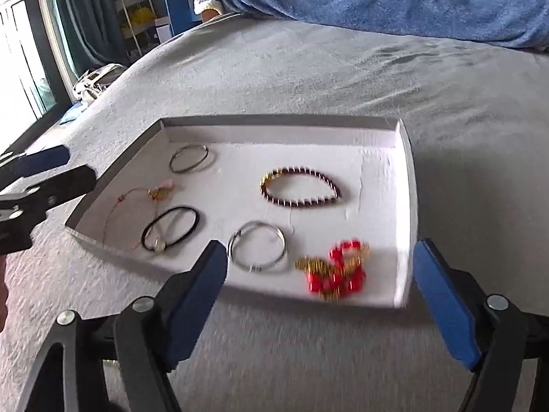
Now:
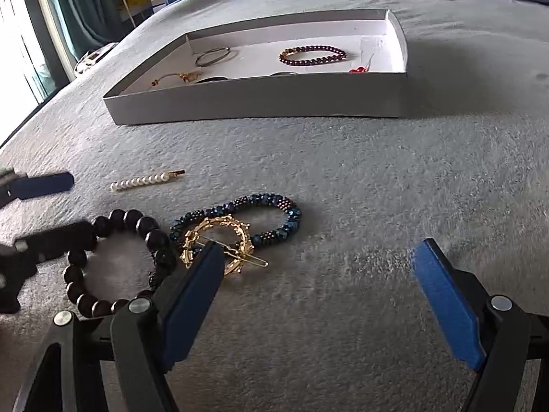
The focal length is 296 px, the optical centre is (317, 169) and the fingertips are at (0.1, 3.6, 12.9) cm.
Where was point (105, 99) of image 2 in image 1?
[66, 228]
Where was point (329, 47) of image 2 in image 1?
[321, 175]
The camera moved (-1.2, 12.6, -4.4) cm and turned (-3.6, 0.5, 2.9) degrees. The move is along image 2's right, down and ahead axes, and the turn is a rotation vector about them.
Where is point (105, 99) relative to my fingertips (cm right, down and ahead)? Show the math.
Match in image 1: (66, 228)
Lens distortion: too large to triangulate
Estimated depth ≈ 23.9 cm
Right of the camera ≈ -21.7 cm
Down from the camera ≈ -7.2 cm
Offset = (right, down, depth) - fingertips = (-21.7, -7.2, 23.9) - (0.1, 3.6, 12.9) = (-21.8, -10.8, 11.0) cm
Between the fingers? no
